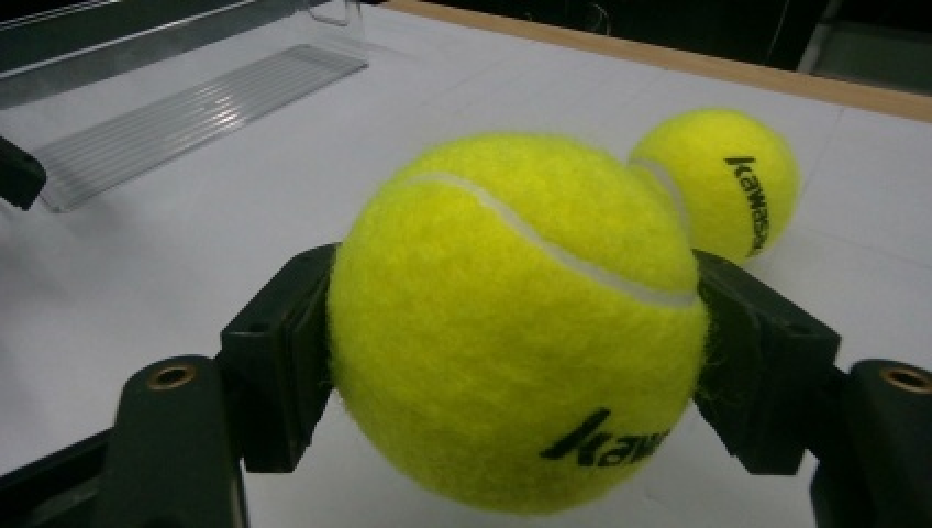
Would the tennis ball at (515, 311) go between two walls 100 mm apart?
A) Yes
B) No
Answer:
A) Yes
i need the depth for the tennis ball at (515, 311)
A) 50 mm
B) 33 mm
Answer:
A) 50 mm
